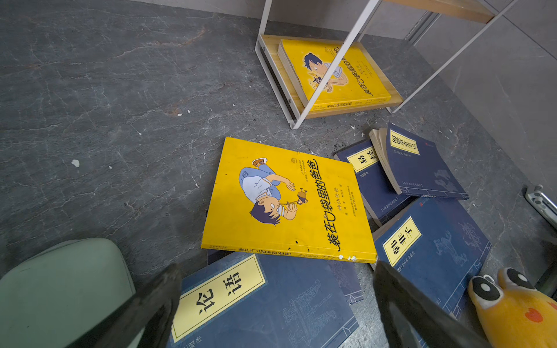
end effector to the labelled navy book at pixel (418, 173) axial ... 25.3 centimetres.
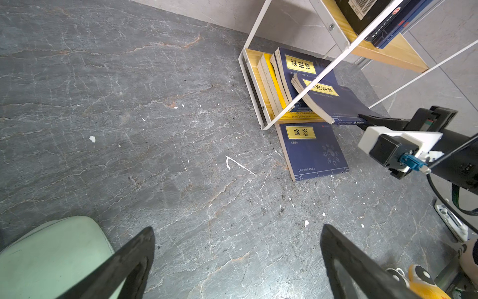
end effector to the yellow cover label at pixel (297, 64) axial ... 33.5 centimetres.
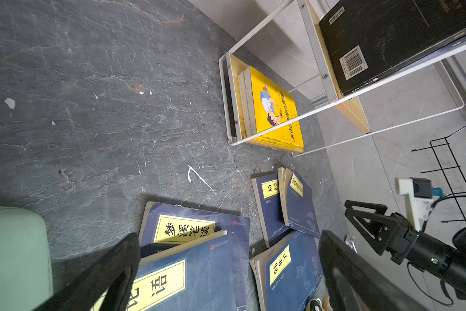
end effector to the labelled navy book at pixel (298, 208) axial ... 26.7 centimetres.
